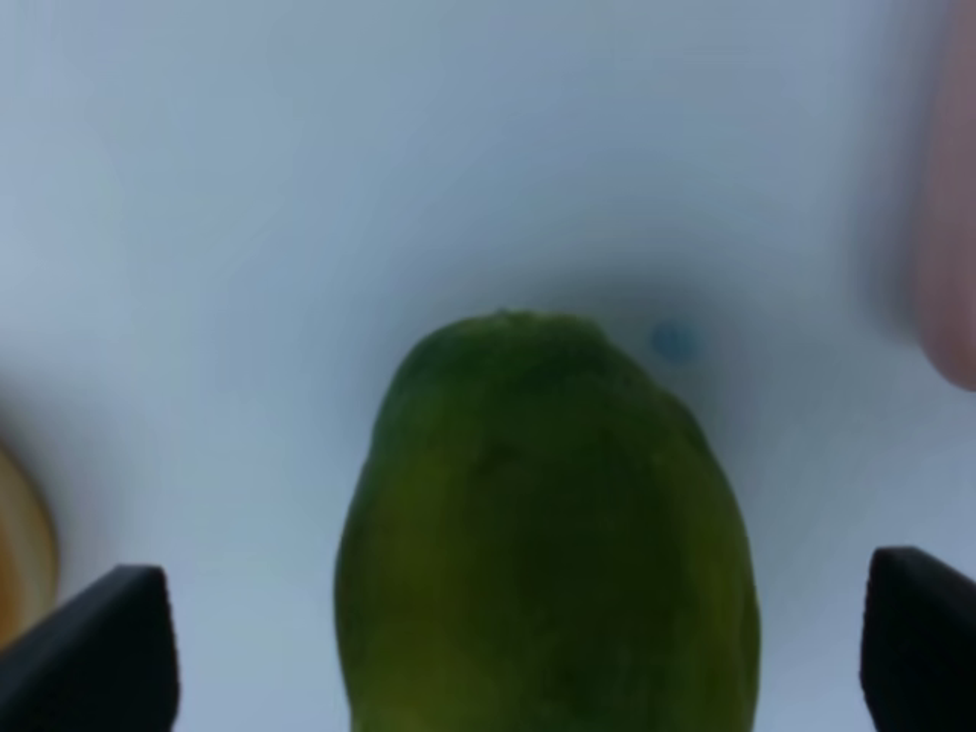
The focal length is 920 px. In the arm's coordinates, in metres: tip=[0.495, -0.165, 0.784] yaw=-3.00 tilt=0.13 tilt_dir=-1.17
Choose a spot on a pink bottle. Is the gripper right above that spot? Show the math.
Pink bottle: pixel (953, 229)
Where the gripper would land: (521, 608)
Offset right in the image ≈ 0.070 m
Offset up in the image ≈ 0.044 m
Image right, in the arm's axes = (cos(yaw), sin(yaw)) = (cos(-3.00), sin(-3.00)) = (-0.990, -0.141)
Image up, in the arm's axes = (-sin(yaw), cos(yaw)) = (0.141, -0.990)
Move = offset right * image right + offset up * image up = 0.070 * (-0.990, -0.141) + 0.044 * (0.141, -0.990) = (-0.063, -0.053) m
Target = tip + move = (0.495, -0.165) + (-0.063, -0.053) = (0.432, -0.218) m
Distance to move = sqrt((-0.063)^2 + (-0.053)^2) = 0.082 m
Lined up (within 0.02 m)? 0.082 >= 0.02, so no
